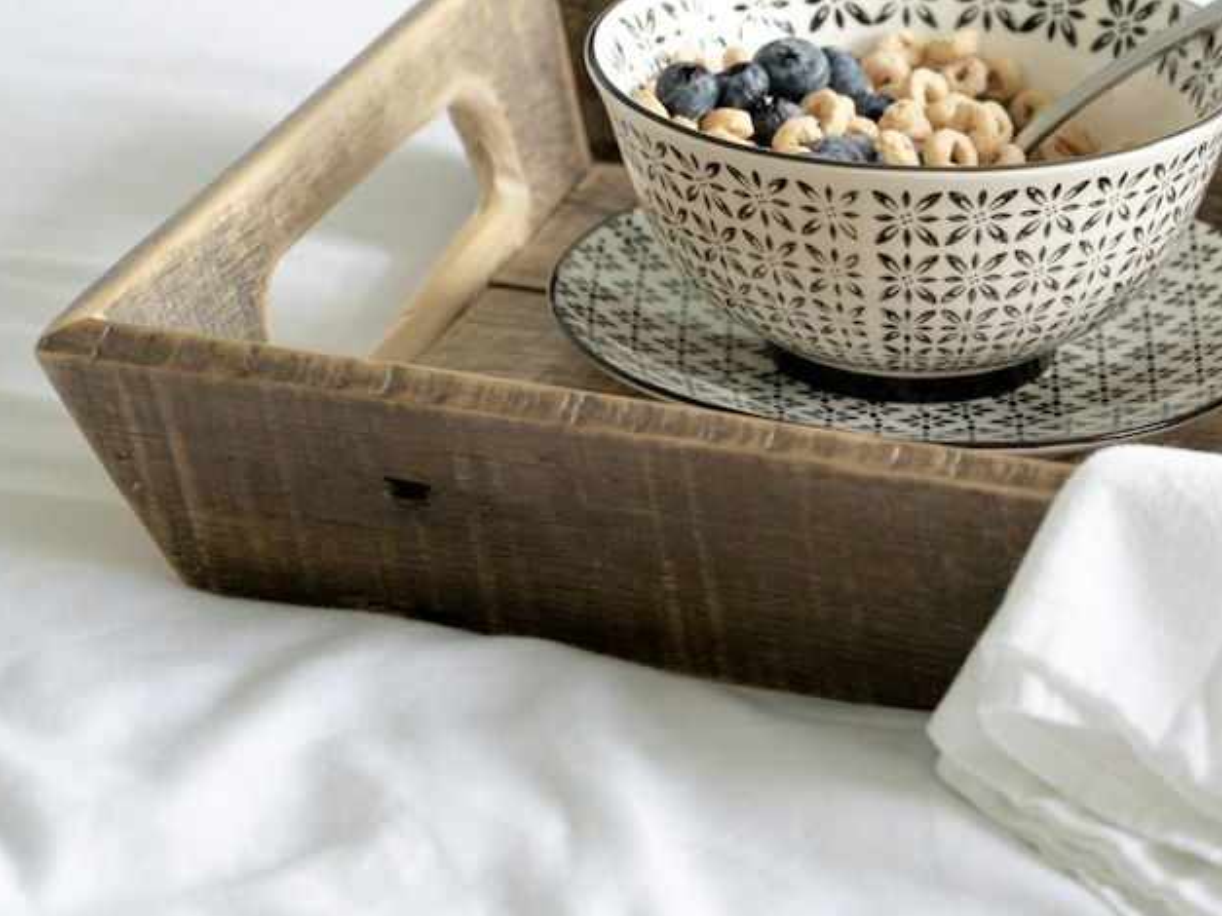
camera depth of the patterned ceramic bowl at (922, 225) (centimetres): 85.9
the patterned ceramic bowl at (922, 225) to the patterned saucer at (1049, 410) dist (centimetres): 6.6
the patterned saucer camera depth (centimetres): 89.9
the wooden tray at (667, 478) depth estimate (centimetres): 79.2
